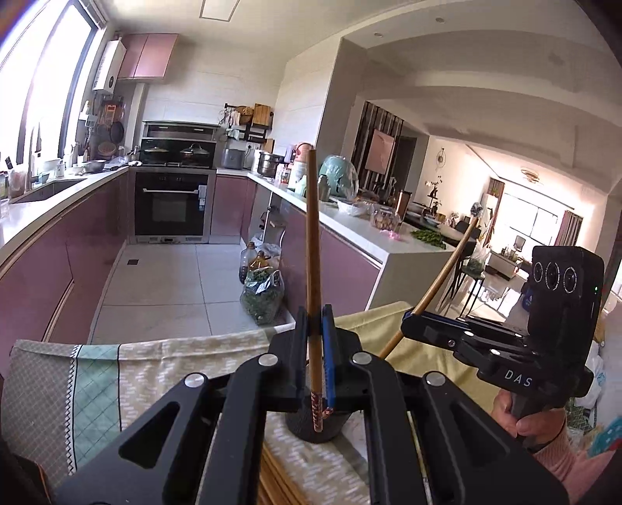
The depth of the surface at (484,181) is 5441 mm.
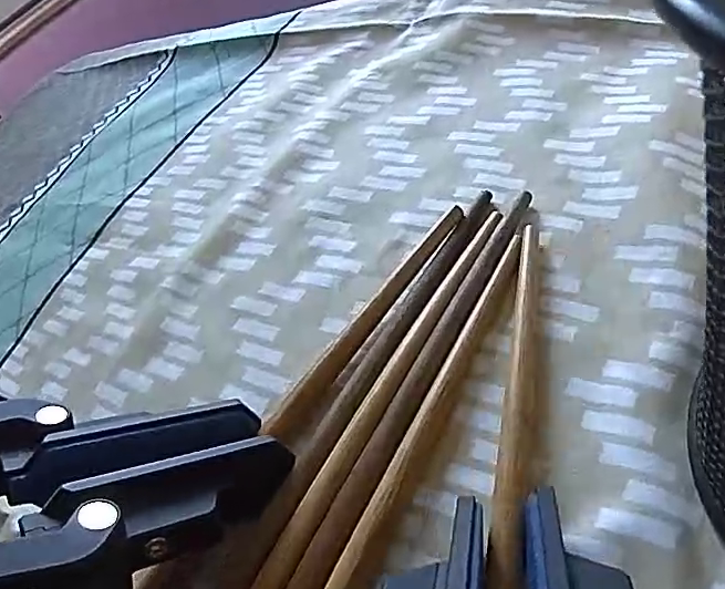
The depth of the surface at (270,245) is 216 mm.
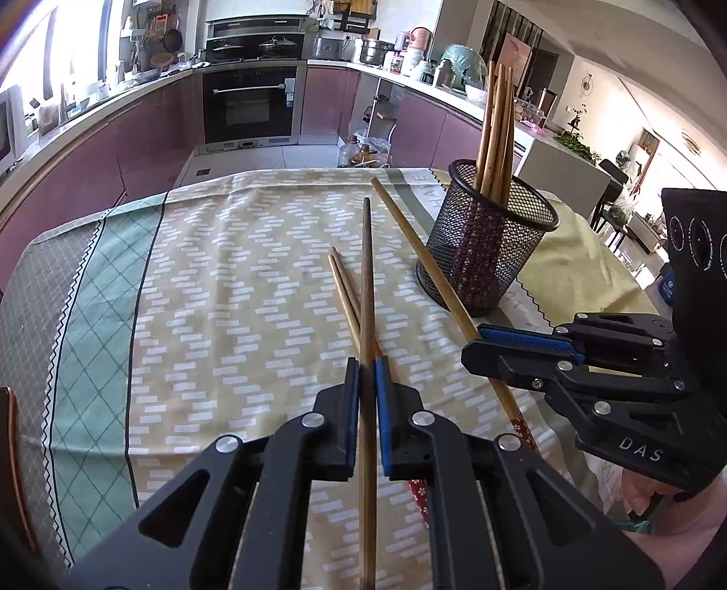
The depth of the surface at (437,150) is 979 mm.
